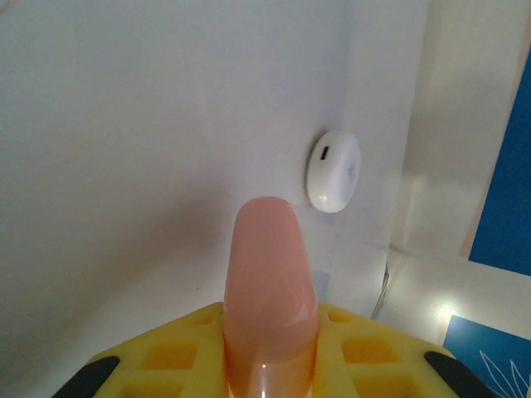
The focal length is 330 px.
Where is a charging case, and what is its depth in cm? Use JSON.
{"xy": [333, 172], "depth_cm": 18.1}
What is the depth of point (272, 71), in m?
0.135
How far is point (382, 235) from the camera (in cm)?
48.2
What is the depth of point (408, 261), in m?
0.624
